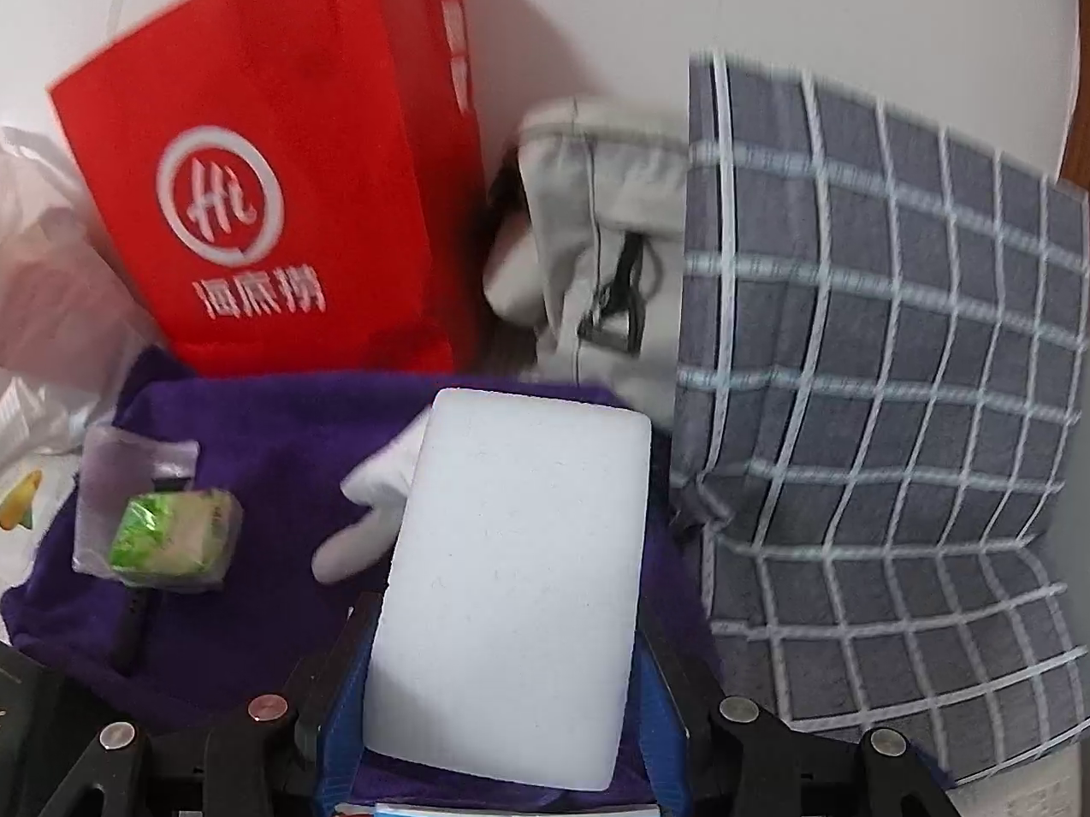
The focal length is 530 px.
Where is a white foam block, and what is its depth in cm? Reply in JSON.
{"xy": [500, 668], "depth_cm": 9.5}
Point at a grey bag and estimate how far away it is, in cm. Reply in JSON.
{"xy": [585, 267], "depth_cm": 25.1}
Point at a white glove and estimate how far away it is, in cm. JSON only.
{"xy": [381, 482], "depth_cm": 21.9}
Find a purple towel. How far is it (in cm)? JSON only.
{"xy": [281, 441], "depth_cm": 31.1}
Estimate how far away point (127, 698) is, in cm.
18.6
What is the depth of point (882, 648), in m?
0.18
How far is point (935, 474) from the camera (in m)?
0.20
